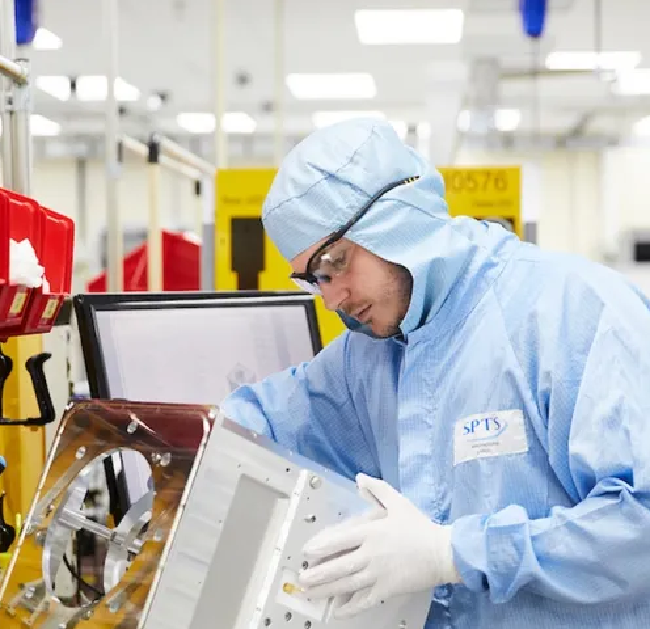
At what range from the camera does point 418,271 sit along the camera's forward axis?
1.70 m

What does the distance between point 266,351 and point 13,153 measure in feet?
1.93

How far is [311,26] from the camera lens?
25.9 feet

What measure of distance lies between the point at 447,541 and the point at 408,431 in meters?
0.25

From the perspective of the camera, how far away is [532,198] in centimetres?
365

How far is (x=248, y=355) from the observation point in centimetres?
223

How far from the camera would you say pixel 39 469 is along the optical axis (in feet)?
7.35

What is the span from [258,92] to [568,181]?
407 cm

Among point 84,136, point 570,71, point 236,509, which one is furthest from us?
point 84,136

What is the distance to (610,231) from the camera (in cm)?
1139

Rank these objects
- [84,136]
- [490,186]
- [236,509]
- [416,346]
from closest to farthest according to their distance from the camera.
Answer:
[236,509] → [416,346] → [490,186] → [84,136]

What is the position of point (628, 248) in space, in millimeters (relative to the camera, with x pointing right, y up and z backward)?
(2089, 456, -8120)

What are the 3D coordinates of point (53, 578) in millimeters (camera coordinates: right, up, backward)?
(-386, -375, -1691)

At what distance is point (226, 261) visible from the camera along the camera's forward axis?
332cm

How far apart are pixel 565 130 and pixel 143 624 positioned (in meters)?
11.1

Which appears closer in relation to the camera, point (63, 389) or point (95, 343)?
point (95, 343)

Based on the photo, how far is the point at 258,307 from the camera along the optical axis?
7.37ft

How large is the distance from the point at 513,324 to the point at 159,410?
1.71ft

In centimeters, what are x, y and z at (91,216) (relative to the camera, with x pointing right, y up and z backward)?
(-256, 107, -1312)

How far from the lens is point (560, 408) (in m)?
1.62

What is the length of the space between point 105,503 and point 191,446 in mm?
2866

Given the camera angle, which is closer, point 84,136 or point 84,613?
point 84,613

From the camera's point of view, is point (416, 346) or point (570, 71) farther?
point (570, 71)
